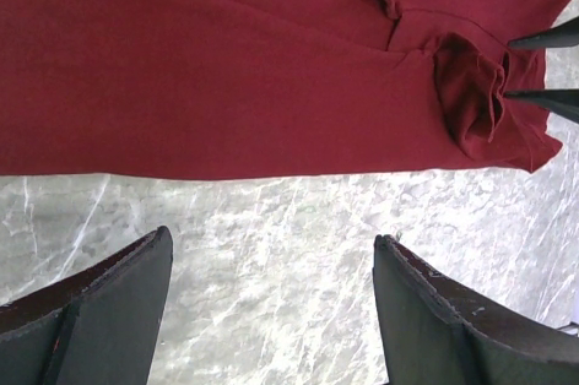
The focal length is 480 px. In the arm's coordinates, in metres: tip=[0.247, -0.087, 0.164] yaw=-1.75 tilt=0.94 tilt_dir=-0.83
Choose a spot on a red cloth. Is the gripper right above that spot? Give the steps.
Red cloth: pixel (162, 33)
Where the gripper would land: (105, 178)
Error right in the picture ≈ 0.033 m
Error up in the picture ≈ 0.080 m
Picture right, in the arm's axes = (cos(yaw), sin(yaw)) = (cos(-1.75), sin(-1.75)) = (-0.178, -0.984)
Picture up, in the arm's axes = (-sin(yaw), cos(yaw)) = (0.984, -0.178)
Move = error right × picture right + error up × picture up = 0.033 × (-0.178, -0.984) + 0.080 × (0.984, -0.178) = (0.073, -0.047) m
New position = tip + move = (0.247, -0.087) + (0.073, -0.047) = (0.320, -0.134) m
Length of the move = √(0.073² + (-0.047)²) = 0.087 m
Lined up (within 0.02 m)? 0.087 ≥ 0.02, so no
